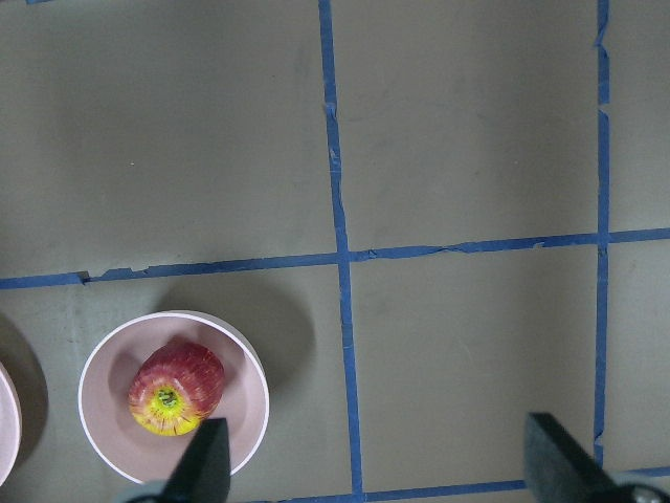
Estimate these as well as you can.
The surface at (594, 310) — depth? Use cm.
Approx. 44.8 centimetres
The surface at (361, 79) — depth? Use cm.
Approx. 41.2 centimetres
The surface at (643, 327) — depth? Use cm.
Approx. 45.2 centimetres
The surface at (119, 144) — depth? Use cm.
Approx. 41.5 centimetres
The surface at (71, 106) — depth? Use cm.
Approx. 41.0 centimetres
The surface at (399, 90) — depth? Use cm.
Approx. 41.4 centimetres
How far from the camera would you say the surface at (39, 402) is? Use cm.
Approx. 45.0 centimetres
